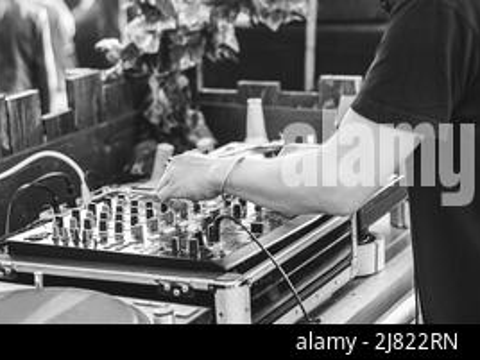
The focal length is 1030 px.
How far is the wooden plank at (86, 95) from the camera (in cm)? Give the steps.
Edge pixels: (82, 68), (89, 126)
Real span ≈ 15.3 cm
Apparent span = sqrt((89 - 82)^2 + (126 - 68)^2) = 58 px
Depth = focal length * real span / apparent span = 1030 * 15.3 / 58 = 271.7 cm
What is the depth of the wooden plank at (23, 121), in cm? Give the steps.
Edge pixels: (21, 91), (25, 149)
Real span ≈ 13.3 cm
Apparent span = sqrt((25 - 21)^2 + (149 - 91)^2) = 58 px
Depth = focal length * real span / apparent span = 1030 * 13.3 / 58 = 236.2 cm
